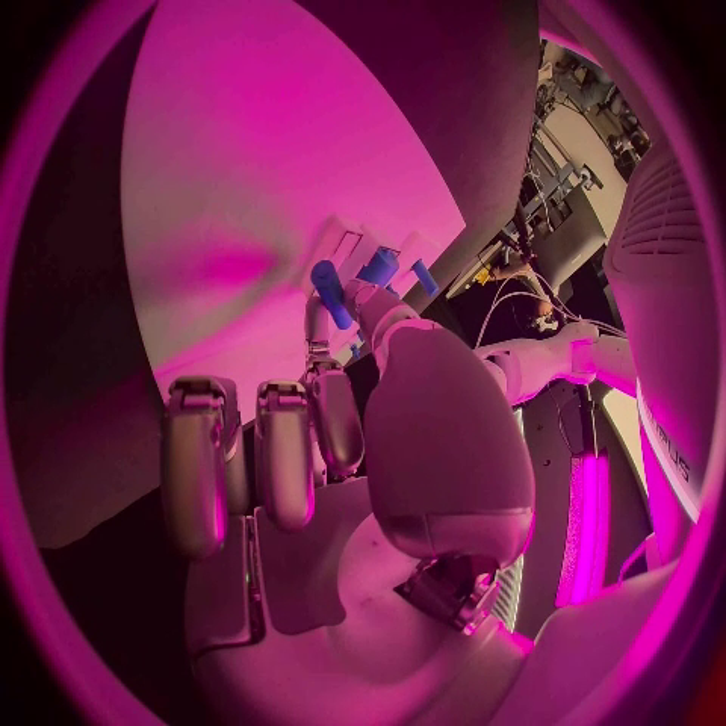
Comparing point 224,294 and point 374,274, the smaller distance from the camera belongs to point 224,294.
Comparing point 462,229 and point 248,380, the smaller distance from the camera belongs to point 248,380.
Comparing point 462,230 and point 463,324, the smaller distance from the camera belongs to point 462,230.
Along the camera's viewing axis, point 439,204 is 7.1 inches out.
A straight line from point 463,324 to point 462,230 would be 97.8 inches long.
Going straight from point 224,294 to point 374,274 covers 4.3 inches.
